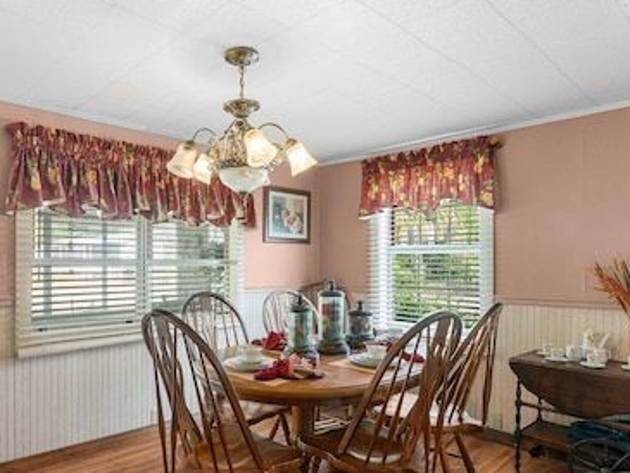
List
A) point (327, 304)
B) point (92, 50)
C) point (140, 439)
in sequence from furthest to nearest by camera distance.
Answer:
point (140, 439) → point (327, 304) → point (92, 50)

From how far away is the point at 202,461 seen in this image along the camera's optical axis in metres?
1.89

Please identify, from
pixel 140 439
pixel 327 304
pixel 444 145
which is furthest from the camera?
pixel 444 145

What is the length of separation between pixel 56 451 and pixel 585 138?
3802 mm

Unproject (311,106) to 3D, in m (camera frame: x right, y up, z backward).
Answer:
(-0.04, 0.79, -3.05)

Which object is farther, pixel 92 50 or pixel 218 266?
pixel 218 266

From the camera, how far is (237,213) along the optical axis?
3.85 metres

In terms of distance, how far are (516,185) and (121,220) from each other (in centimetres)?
270

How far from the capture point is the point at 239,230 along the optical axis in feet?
13.0

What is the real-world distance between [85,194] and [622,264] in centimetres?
326

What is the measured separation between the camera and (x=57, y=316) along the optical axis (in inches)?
115

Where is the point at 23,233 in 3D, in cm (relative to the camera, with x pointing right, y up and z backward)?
(-175, 2, -273)

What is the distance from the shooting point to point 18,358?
8.72ft

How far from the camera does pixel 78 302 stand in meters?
3.03

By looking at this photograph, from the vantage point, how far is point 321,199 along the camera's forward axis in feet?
15.3

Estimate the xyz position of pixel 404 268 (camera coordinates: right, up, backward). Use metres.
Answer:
(0.71, -0.27, -4.17)

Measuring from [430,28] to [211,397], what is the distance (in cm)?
172

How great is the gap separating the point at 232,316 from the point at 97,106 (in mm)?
1791

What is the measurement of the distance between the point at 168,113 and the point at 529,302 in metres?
2.67

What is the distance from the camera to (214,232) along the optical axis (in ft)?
12.7

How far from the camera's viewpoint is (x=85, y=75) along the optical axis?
7.90 feet

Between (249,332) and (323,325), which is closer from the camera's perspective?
(323,325)

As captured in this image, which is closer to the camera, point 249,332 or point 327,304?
point 327,304
